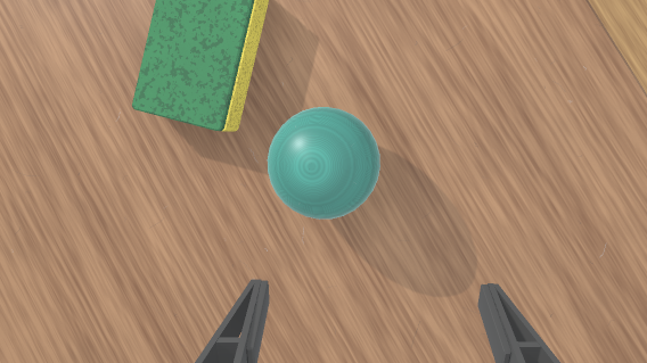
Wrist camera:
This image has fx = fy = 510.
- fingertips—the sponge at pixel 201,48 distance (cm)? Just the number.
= 21.7
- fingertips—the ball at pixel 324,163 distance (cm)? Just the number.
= 12.2
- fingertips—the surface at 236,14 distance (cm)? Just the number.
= 21.6
